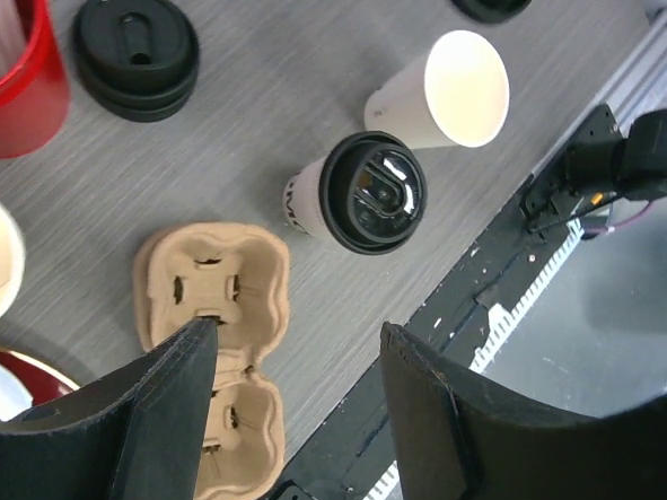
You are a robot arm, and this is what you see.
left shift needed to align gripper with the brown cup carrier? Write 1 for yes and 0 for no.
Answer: 1
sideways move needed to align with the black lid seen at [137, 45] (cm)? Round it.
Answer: 11 cm to the left
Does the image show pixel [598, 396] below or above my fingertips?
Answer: below
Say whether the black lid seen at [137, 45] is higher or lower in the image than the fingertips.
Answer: higher
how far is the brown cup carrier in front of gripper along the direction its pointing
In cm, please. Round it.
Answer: 15 cm
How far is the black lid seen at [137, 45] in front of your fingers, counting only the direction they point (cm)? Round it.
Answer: 24 cm
